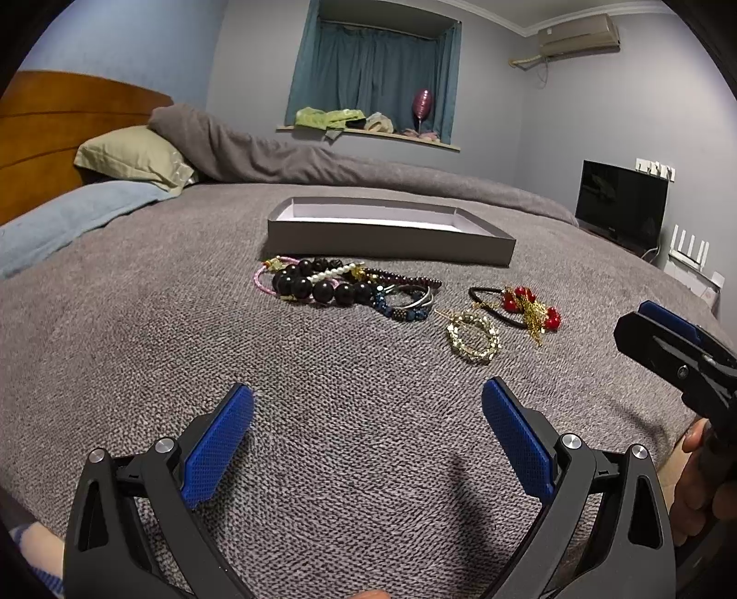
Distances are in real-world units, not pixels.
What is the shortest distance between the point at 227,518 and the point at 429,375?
0.129m

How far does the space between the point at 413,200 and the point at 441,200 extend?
14.7 centimetres

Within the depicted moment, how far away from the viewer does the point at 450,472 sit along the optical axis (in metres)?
0.111

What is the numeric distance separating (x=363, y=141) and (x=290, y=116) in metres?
0.667

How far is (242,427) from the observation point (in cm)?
9.6

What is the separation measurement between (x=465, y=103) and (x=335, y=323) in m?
2.803

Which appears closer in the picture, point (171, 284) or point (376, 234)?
point (171, 284)

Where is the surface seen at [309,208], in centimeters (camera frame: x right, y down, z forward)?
(-9.7, -15.8, 44.4)

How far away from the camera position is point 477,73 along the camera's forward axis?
1.876 m

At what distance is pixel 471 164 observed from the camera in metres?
2.366

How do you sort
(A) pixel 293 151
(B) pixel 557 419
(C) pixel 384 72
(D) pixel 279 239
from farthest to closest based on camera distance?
(C) pixel 384 72, (A) pixel 293 151, (D) pixel 279 239, (B) pixel 557 419

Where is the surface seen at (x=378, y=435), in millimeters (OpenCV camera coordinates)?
(5, 62, 124)

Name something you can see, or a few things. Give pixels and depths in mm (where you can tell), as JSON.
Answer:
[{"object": "television", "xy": [622, 198]}, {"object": "rolled grey duvet", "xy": [323, 161], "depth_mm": 926}, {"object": "black band", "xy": [525, 307]}, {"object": "shallow grey box", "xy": [392, 242], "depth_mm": 295}, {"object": "gold bracelet", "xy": [472, 337]}]

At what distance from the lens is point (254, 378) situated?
0.136 m

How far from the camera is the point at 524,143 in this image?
7.065 feet

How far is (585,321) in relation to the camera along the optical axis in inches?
8.78

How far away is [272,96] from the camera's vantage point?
1783 mm

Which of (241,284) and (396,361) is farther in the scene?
(241,284)
